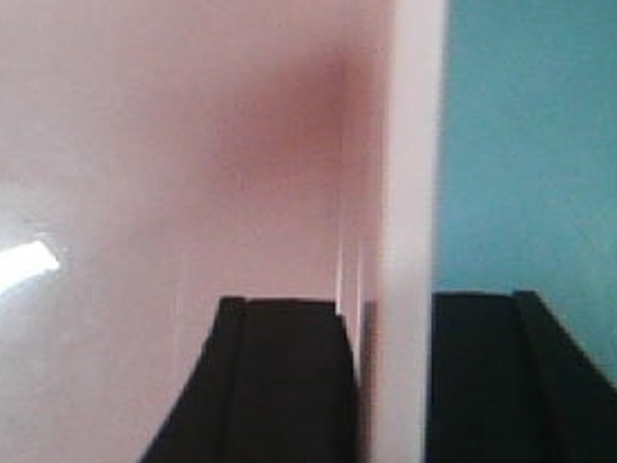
(1) 100 millimeters: is the spot at x=119, y=437 farther than that from the camera?
Solution: Yes.
(2) Need to know the nearer one: the spot at x=385, y=233 or the spot at x=331, y=269.
Solution: Looks like the spot at x=385, y=233.
(3) I'm trying to figure out if the spot at x=280, y=128 or the spot at x=486, y=401 is closer to the camera. Which?
Solution: The spot at x=486, y=401.
(4) Estimate the distance from the camera to the spot at x=305, y=410. In millimeters, please. No need to be exact.
Solution: I'd estimate 98 millimeters.
(5) Range to the spot at x=519, y=414 in millimeters? No need to be exact.
Solution: Looks like 95 millimeters.
(6) The spot at x=486, y=401 to the spot at x=280, y=128, how far in millimeters? No need to be exact.
Solution: I get 101 millimeters.
